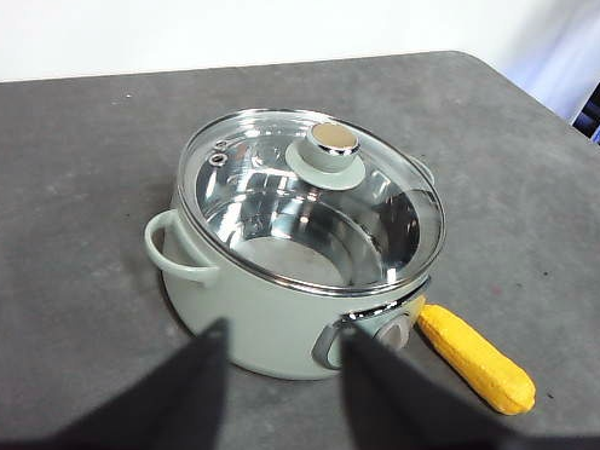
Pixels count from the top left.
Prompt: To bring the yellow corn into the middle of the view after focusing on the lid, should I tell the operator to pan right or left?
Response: Right.

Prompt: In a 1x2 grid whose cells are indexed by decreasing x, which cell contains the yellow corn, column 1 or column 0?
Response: Column 0.

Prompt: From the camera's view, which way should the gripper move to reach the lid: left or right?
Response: Right.

